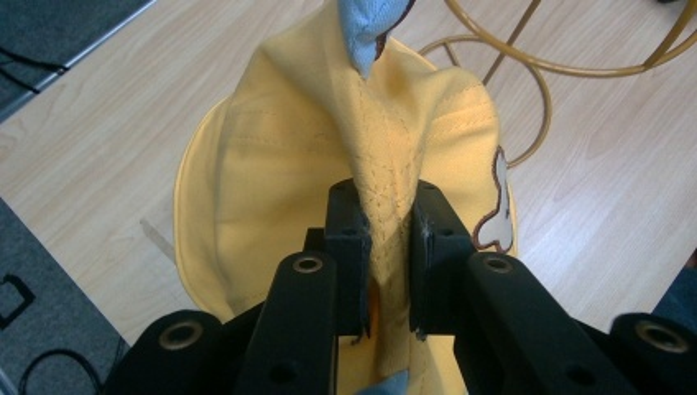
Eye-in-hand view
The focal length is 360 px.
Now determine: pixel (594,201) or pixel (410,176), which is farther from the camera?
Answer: Pixel (594,201)
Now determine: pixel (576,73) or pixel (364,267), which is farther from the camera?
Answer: Pixel (576,73)
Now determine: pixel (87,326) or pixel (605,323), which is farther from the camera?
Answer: Pixel (87,326)
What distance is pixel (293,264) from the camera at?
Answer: ~7.4 centimeters
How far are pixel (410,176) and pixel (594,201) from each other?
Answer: ~33.9 centimeters
